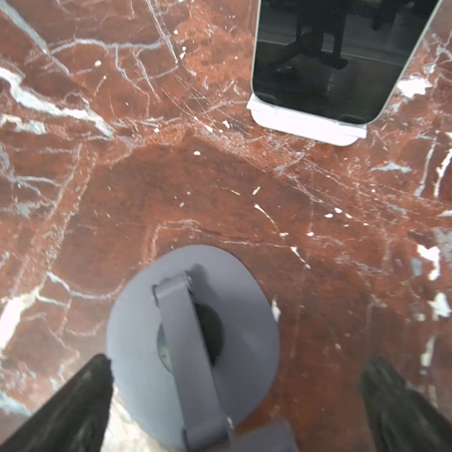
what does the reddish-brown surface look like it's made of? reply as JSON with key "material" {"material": "marble"}
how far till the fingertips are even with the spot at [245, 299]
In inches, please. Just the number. 2.1
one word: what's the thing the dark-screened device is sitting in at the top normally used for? Support
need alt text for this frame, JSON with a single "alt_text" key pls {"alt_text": "Wrist camera view of a round grey object with a strap-like bar across it and a dark-screened device on a veined red-brown surface"}
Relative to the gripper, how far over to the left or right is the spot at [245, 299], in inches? right: 0.3
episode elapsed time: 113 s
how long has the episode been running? The episode has been running for 113 s.
